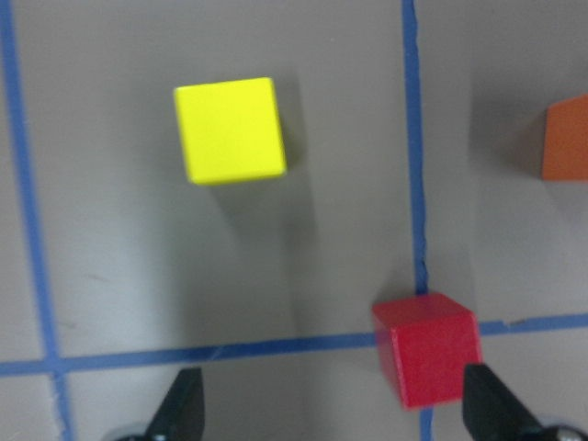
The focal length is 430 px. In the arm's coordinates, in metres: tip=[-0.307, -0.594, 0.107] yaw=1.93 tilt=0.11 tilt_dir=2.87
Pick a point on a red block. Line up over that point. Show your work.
Red block: at (427, 335)
Going straight down, the gripper lands at: (306, 306)
Gap right in the picture ≈ 0.063 m
Gap up in the picture ≈ -0.008 m
Picture right, in the arm's axes = (cos(yaw), sin(yaw)) = (cos(1.93), sin(1.93)) = (-0.352, 0.936)
Picture up, in the arm's axes = (-sin(yaw), cos(yaw)) = (-0.936, -0.352)
Move = gap right × picture right + gap up × picture up = 0.063 × (-0.352, 0.936) + (-0.008) × (-0.936, -0.352) = (-0.015, 0.062) m
Target = tip + move = (-0.307, -0.594) + (-0.015, 0.062) = (-0.322, -0.532) m
Distance to move = √((-0.015)² + 0.062²) = 0.064 m
Lined up to begin with (within 0.02 m)? 0.064 ≥ 0.02, so no
